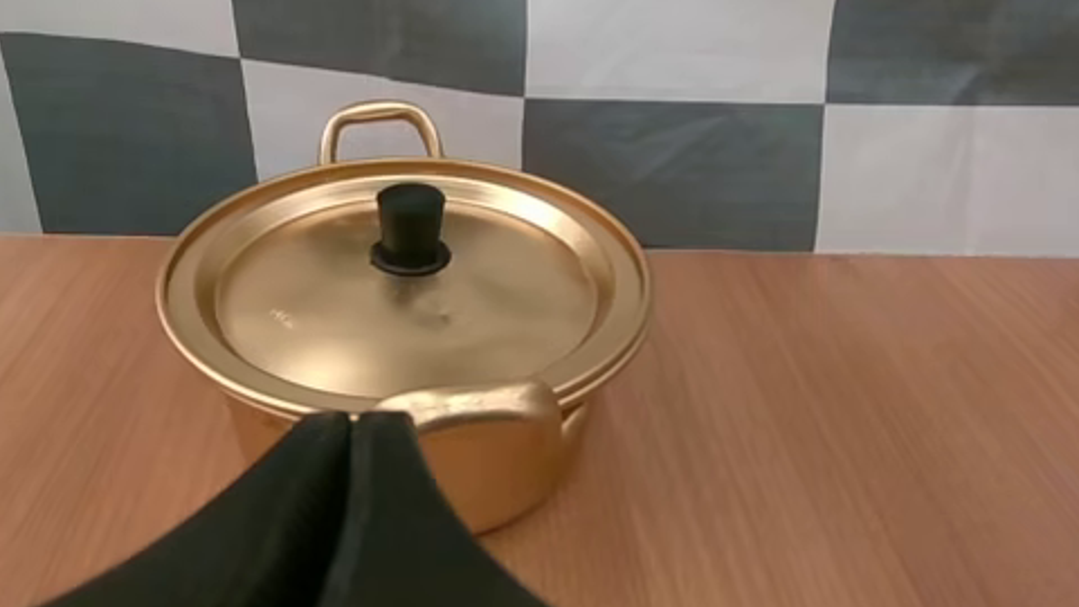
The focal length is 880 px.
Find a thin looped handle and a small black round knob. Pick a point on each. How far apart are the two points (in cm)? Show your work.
Thin looped handle: pixel (383, 113), depth ≈ 40.0 cm
Small black round knob: pixel (410, 232), depth ≈ 30.9 cm
Gap in the image plane ≈ 5.6 cm
Depth gap = 40.0 - 30.9 = 9.1 cm
Total distance = sqrt(gap in the image plane^2 + depth gap^2) = sqrt(5.6^2 + 9.1^2) = 10.7 cm
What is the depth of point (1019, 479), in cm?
31.9
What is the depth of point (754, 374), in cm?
37.2
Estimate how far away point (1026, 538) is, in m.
0.296
